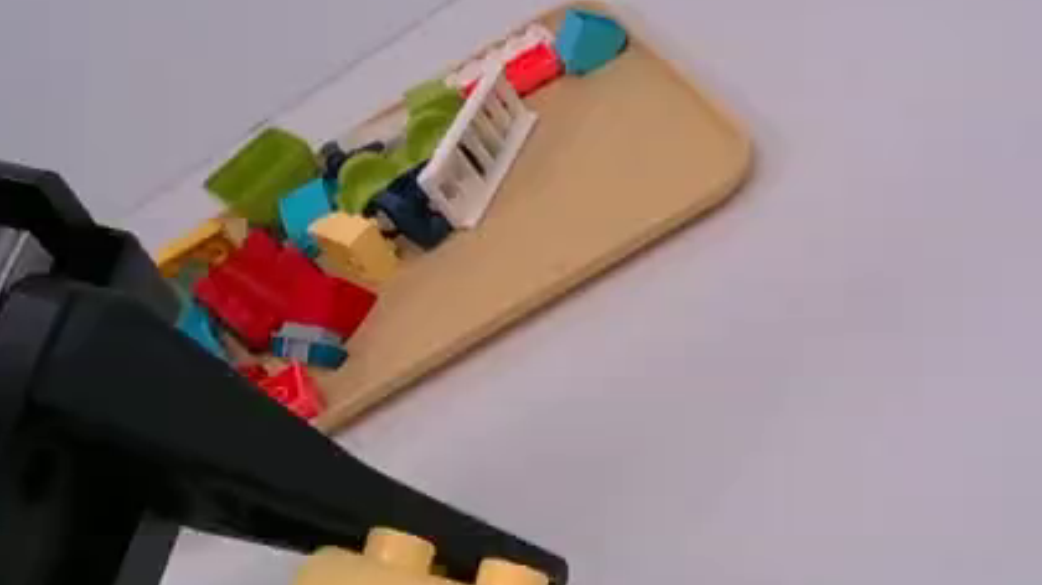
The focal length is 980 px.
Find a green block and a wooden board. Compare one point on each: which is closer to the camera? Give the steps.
Green block: at (274, 162), depth: about 64.4 cm
Wooden board: at (631, 154), depth: about 52.3 cm
Comparison: 52.3 < 64.4
Closer: wooden board
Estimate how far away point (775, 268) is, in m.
0.421
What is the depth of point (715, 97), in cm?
51.0
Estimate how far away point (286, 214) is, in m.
0.599
